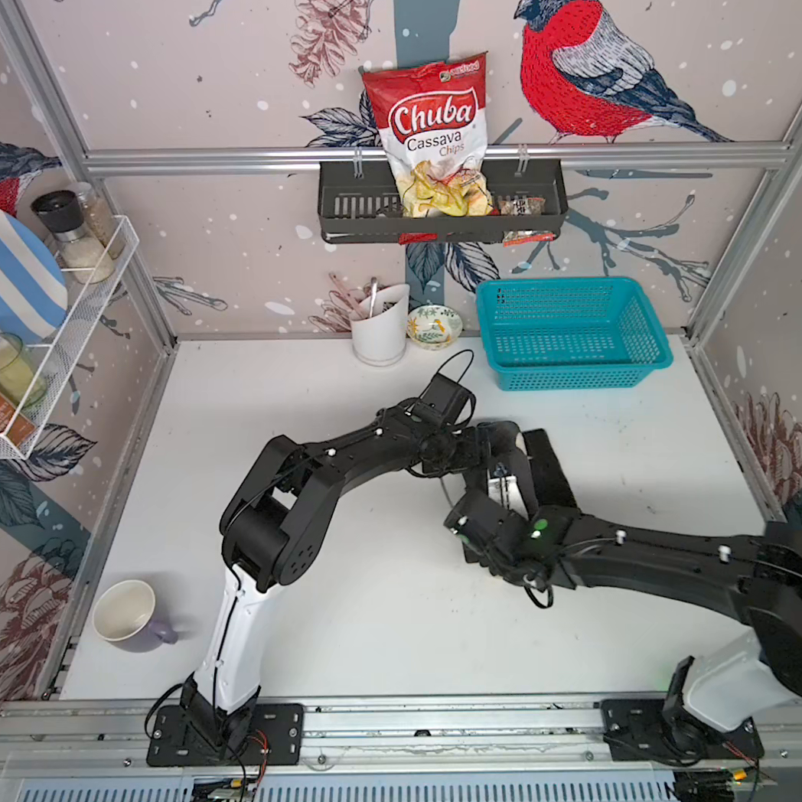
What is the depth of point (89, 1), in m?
0.79
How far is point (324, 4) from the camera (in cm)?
80.7
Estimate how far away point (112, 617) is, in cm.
81.1
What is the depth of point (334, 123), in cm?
93.5
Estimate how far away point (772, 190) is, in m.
0.98
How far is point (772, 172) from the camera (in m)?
0.97
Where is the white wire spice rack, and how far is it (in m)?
(4, 411), 0.644 m
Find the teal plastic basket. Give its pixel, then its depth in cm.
(538, 333), 123.7 cm
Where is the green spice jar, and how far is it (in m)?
(1, 360), 0.658 m
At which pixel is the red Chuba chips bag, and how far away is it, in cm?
(430, 112), 80.7 cm
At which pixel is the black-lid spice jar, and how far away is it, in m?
(60, 214), 0.799 m
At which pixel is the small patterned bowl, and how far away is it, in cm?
(432, 326), 123.6 cm
